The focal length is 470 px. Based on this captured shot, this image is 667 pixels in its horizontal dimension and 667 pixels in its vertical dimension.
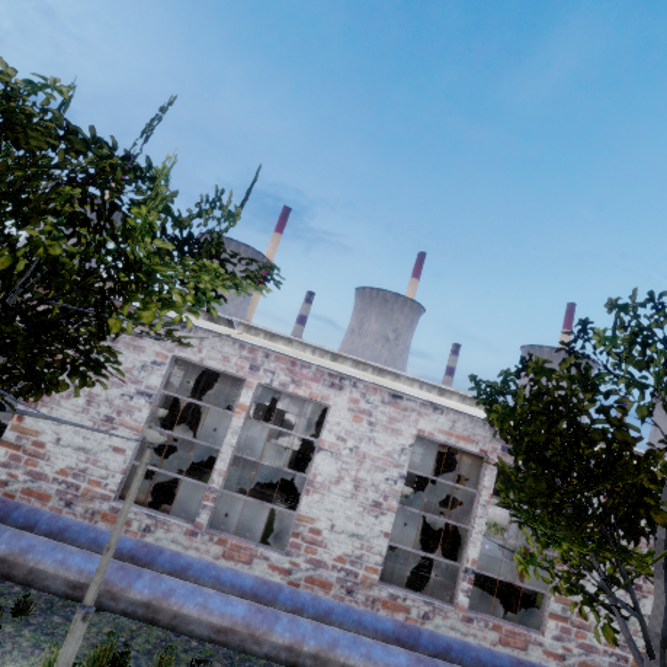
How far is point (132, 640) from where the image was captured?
25.6 feet

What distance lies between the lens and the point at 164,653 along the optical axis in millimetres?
7743

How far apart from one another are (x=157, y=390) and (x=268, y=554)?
414 centimetres

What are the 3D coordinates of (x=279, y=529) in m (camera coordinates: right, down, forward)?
(-1.19, 4.39, 11.05)

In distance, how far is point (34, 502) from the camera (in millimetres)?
9974

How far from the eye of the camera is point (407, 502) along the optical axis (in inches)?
839

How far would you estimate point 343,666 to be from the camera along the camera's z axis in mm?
6836

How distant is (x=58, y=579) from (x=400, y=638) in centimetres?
516

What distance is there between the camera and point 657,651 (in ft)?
19.5

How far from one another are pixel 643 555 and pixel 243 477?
53.0ft

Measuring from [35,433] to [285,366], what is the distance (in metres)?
5.30

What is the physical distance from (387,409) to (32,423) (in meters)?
7.51

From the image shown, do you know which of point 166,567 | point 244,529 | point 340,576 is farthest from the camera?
point 244,529

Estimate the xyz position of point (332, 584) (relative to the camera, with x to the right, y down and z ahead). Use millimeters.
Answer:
(-2, 5127, 10141)

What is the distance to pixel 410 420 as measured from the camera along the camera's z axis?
1069 cm

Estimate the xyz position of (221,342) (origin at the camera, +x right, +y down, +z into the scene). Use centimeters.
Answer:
(-250, 17, 1064)

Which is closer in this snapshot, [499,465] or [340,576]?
[499,465]

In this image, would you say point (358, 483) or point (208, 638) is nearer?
point (208, 638)

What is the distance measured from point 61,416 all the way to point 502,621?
10.3 meters

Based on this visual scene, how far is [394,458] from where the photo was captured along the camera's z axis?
10558mm

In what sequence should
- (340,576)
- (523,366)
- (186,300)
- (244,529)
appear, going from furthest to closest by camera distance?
(244,529) → (340,576) → (523,366) → (186,300)

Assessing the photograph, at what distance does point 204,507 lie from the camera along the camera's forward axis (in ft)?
33.4

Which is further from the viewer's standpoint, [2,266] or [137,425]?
[137,425]
